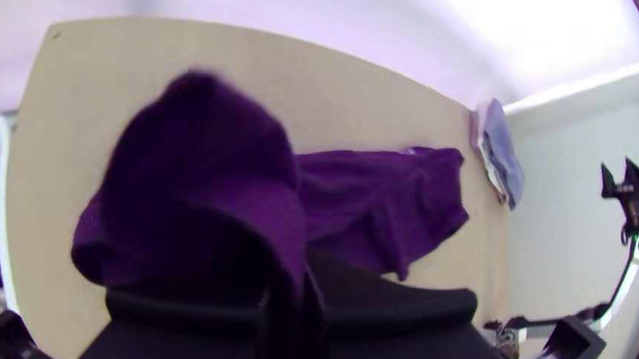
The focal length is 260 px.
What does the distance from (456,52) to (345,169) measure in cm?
49.4

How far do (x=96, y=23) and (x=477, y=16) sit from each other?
66.6 cm

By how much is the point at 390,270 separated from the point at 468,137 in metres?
0.492

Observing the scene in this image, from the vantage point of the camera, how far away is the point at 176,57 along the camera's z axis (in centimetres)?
24.8

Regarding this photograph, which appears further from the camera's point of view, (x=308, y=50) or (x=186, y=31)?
(x=308, y=50)

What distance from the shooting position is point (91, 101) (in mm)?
186

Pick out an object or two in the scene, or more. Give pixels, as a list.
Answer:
- white basket (3, 224)

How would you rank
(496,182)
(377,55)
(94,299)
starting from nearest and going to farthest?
(94,299) < (377,55) < (496,182)

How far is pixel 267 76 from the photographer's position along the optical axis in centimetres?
31.2

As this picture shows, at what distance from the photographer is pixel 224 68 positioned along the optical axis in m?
0.281

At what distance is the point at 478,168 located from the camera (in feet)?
2.078

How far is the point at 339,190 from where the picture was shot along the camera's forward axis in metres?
0.310

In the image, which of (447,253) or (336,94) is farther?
(447,253)

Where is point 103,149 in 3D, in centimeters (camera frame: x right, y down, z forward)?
(-21.3, -3.1, 19.0)

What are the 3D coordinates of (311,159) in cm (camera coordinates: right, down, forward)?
(-0.9, -2.4, 31.2)

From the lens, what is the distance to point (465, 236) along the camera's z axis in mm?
530

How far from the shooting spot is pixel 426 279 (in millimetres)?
419

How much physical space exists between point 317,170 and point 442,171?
0.253 metres
